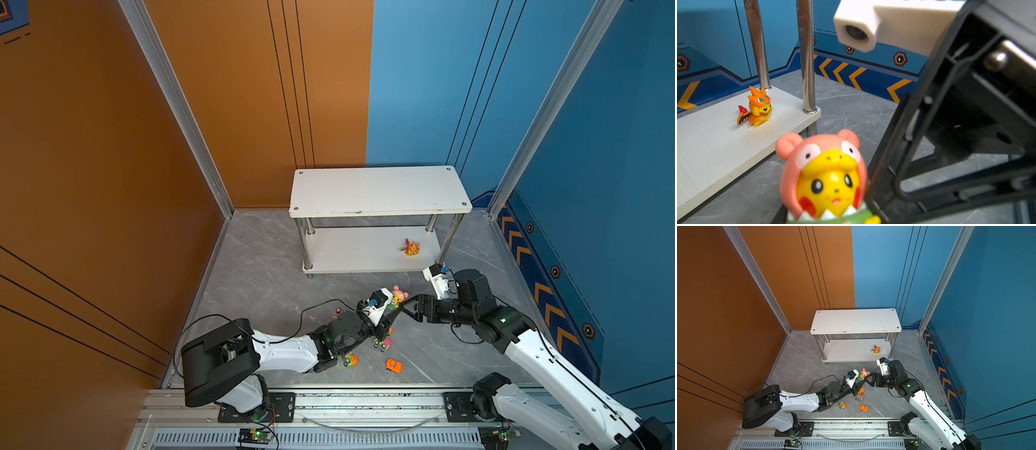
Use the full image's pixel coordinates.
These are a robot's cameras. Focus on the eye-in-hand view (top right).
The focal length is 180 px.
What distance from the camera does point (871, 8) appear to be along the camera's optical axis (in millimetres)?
117

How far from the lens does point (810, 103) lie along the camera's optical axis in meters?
0.35

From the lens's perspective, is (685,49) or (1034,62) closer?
(1034,62)

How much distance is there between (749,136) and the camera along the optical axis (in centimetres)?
28.5

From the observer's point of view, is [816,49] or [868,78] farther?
[816,49]

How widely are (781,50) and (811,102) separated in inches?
17.68

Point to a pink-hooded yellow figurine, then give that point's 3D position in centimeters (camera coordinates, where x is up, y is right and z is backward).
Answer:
(828, 187), at (-2.7, -1.1, -6.7)

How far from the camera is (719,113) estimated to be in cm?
32.6

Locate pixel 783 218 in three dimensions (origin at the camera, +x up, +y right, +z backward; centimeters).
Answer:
(-4.2, -3.1, -7.2)

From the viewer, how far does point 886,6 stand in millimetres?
114

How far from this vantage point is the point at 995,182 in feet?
0.23

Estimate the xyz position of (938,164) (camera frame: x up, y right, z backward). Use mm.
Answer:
(-39, 63, -152)

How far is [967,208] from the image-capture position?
0.07 meters

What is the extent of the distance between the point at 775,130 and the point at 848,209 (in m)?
0.28

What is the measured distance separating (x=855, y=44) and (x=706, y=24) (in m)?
0.54

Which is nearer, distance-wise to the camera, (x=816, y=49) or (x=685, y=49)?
(x=685, y=49)

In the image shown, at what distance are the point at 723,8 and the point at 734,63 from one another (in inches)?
6.05

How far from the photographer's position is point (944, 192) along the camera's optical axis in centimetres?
7.3
